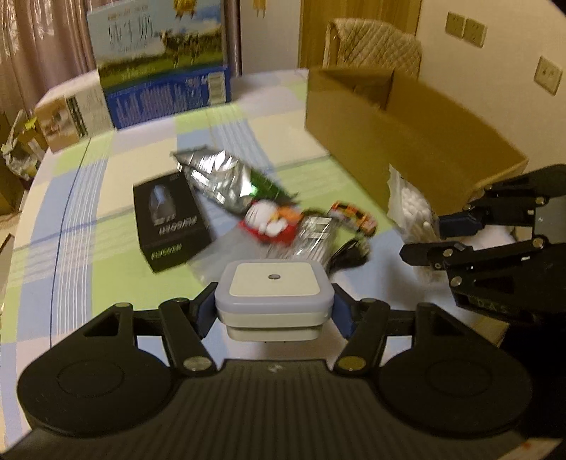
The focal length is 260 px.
Q: Need depth of point (265, 10) from the camera. (in inches) Just the number.
A: 32.0
Q: Need depth of point (236, 42) from the camera. (in inches) Just the number.
A: 49.1
Q: Need depth of point (368, 372) from the camera. (in inches) Just the number.
A: 2.2
Q: Need depth of point (443, 317) from the camera. (in inches) Just the number.
A: 3.0
Q: Need depth of point (268, 110) from the camera. (in inches) Just the number.
A: 21.3
Q: Need depth of point (232, 231) from the camera. (in inches) Just the number.
A: 11.5
Q: I'd like the distance from the camera to point (399, 127). (in inches) Just the number.
A: 10.2
